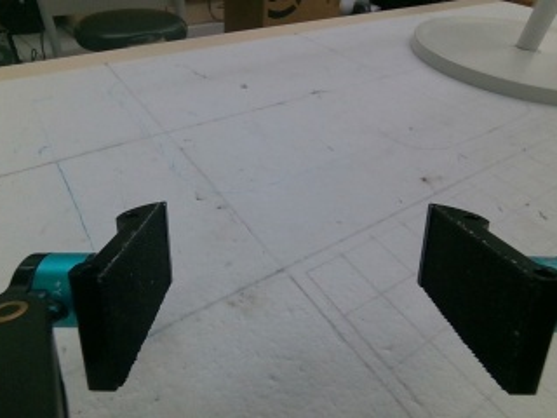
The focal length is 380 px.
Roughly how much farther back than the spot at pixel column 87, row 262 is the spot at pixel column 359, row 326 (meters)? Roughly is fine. 0.07 m
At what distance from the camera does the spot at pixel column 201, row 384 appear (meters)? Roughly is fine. 0.12 m
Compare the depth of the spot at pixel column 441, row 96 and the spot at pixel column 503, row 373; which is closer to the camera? the spot at pixel column 503, row 373
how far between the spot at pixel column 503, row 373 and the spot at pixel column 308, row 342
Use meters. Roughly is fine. 0.07 m
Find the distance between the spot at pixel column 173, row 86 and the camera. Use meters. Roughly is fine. 0.30 m
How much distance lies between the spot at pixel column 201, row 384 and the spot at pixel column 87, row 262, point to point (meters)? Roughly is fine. 0.07 m
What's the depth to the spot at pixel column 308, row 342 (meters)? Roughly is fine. 0.13 m
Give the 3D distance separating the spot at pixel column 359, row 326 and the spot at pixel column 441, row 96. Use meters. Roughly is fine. 0.25 m
